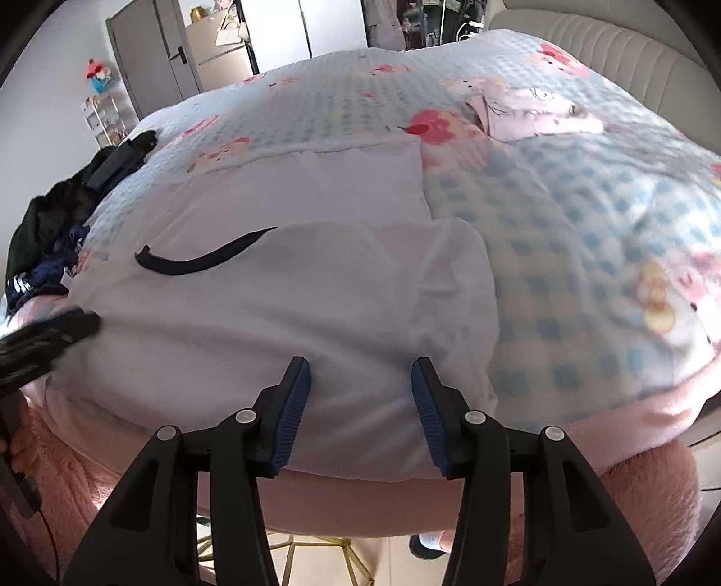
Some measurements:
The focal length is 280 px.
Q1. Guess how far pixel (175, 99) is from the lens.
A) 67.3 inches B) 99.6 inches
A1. A

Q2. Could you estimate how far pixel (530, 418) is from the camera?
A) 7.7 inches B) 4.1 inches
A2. B

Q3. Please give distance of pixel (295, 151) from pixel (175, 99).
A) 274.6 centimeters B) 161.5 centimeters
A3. A

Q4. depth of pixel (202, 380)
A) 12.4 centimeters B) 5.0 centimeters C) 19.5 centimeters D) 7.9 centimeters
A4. A

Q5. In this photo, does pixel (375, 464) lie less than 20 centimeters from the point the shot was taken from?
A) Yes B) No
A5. A

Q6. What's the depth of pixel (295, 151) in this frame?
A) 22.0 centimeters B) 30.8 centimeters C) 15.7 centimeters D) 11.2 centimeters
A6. B

